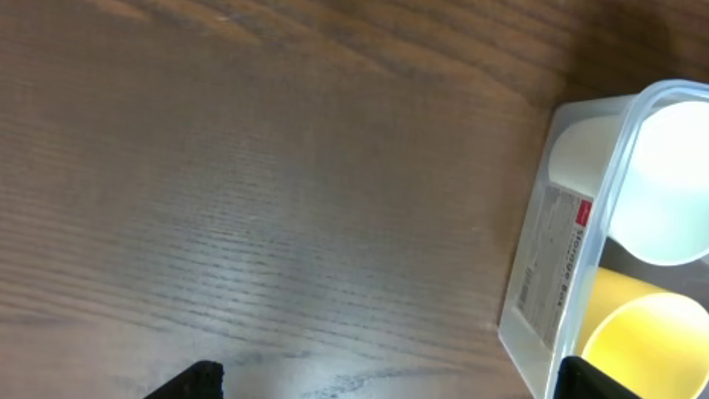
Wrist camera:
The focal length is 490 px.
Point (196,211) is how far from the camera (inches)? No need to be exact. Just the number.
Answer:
12
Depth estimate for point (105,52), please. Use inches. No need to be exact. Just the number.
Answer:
11
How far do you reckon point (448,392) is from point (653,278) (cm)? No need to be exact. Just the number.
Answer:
16
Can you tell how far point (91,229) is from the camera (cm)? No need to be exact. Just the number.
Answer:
29
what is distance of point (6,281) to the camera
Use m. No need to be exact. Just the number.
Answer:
0.29
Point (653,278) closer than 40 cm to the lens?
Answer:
Yes.
